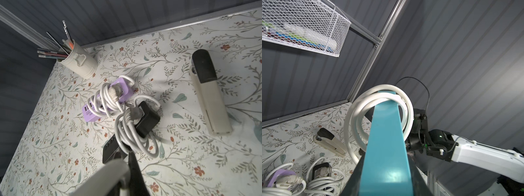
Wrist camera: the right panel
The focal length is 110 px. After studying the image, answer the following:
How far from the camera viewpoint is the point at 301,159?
14.41 inches

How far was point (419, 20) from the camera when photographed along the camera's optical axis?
0.623m

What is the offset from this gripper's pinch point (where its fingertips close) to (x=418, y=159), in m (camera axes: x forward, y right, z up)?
(0.654, 0.174, -0.337)

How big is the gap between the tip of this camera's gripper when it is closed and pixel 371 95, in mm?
71

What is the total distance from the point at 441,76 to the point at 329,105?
679mm

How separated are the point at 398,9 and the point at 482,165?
0.751 meters

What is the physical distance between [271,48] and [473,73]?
0.808 metres

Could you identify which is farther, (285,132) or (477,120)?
(477,120)

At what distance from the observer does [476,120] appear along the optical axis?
0.615 m

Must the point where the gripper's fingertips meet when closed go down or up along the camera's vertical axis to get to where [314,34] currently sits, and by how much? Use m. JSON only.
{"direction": "up", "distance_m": 0.214}

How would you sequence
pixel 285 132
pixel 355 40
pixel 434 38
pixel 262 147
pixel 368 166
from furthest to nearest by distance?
pixel 434 38 > pixel 355 40 > pixel 285 132 > pixel 262 147 > pixel 368 166

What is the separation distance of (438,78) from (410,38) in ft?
0.880

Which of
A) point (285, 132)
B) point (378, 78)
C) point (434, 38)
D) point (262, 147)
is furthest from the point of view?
point (378, 78)

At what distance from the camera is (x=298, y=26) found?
25.6cm

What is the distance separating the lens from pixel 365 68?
0.746m

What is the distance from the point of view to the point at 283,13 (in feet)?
0.754

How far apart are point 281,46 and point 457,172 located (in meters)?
0.985

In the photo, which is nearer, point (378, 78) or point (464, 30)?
point (464, 30)

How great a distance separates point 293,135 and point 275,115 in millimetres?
116

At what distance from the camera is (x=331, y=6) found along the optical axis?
0.333 metres

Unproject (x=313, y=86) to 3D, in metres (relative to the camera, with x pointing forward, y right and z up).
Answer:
(0.494, -0.375, 0.053)

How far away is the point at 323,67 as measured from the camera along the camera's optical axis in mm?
476

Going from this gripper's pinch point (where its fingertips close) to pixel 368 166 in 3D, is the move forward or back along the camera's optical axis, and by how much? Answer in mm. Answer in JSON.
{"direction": "back", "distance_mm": 29}

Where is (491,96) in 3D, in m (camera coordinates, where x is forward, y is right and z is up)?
(0.581, 0.479, 0.009)

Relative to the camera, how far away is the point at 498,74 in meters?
0.560

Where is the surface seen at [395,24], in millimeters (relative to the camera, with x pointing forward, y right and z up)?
(663, 14, 414)

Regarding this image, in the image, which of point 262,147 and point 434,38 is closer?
point 262,147
